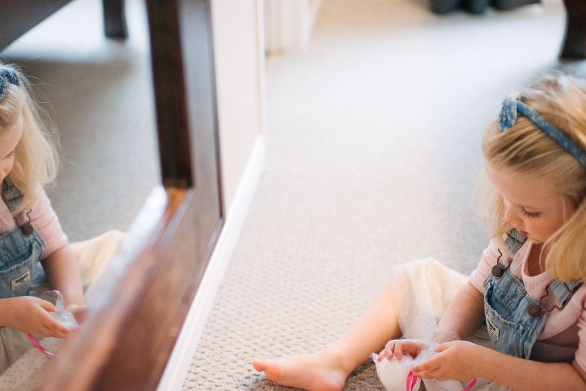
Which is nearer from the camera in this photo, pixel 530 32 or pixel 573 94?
pixel 573 94

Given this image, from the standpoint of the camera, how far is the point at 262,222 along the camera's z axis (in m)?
1.51

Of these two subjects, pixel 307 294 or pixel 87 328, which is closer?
pixel 87 328

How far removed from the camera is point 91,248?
0.85 m

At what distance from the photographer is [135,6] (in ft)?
2.82

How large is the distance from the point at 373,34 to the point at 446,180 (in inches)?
52.3

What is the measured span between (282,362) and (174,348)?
19 cm

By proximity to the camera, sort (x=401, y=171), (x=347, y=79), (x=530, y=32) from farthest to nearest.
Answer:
(x=530, y=32) → (x=347, y=79) → (x=401, y=171)

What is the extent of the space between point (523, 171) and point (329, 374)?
51 cm

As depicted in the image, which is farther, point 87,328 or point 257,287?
point 257,287

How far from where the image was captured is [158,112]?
1006mm

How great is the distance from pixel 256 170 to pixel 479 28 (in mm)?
1736

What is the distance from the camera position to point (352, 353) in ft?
3.43

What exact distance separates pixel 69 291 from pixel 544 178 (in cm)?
63

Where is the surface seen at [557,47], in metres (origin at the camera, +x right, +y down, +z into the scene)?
(1.17, -0.66, 2.59)

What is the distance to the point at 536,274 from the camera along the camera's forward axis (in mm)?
834

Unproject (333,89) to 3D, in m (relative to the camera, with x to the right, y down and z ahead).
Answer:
(0.16, -0.41, 2.25)

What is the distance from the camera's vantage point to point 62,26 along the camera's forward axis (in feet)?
2.26

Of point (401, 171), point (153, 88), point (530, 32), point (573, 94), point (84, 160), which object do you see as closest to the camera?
point (573, 94)

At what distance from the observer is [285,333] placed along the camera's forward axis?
1.16 meters

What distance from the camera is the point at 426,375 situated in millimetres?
840

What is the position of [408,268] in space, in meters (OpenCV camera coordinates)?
(0.21, 0.13, 1.09)

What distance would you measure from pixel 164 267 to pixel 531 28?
8.02 feet
